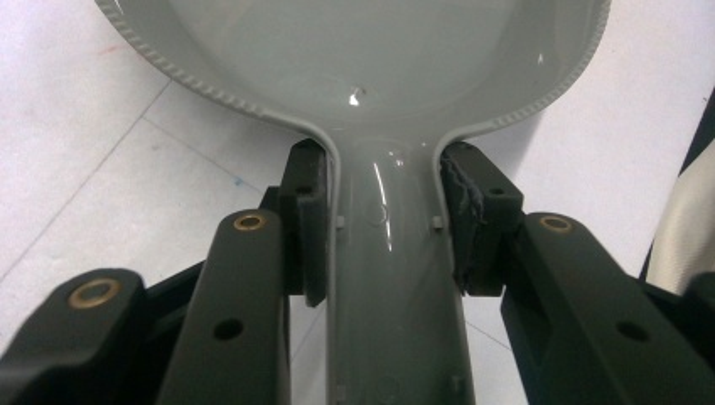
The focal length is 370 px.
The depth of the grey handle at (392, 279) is 8.9 cm.
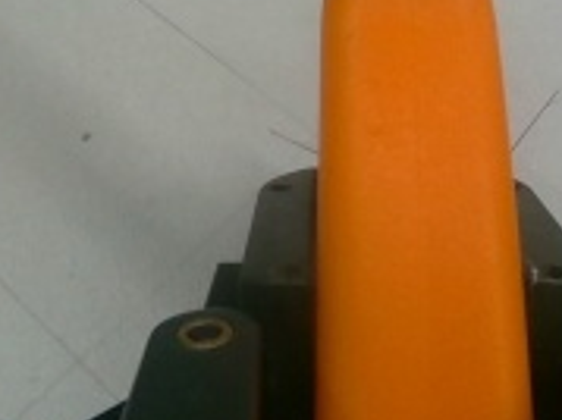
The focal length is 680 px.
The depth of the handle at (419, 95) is 8.4 cm.
